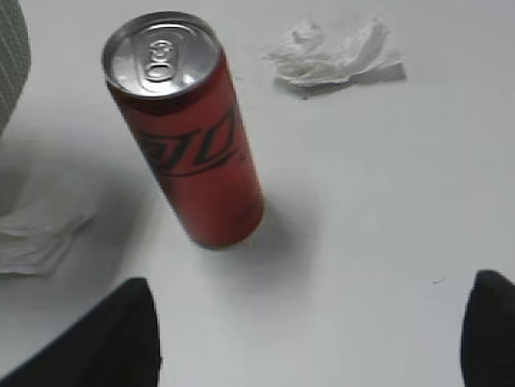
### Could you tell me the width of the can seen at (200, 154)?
5.5 centimetres

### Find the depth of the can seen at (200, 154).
30.1 centimetres

